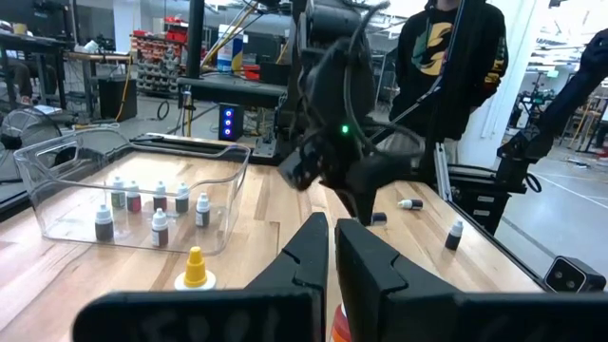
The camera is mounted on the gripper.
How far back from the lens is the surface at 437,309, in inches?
1.6 in
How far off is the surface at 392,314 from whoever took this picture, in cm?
5.5 cm
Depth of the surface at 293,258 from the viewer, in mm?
71 mm
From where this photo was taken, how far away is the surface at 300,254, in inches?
2.9 in
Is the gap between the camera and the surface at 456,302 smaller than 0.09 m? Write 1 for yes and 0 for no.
1
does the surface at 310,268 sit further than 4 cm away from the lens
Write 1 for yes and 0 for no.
1
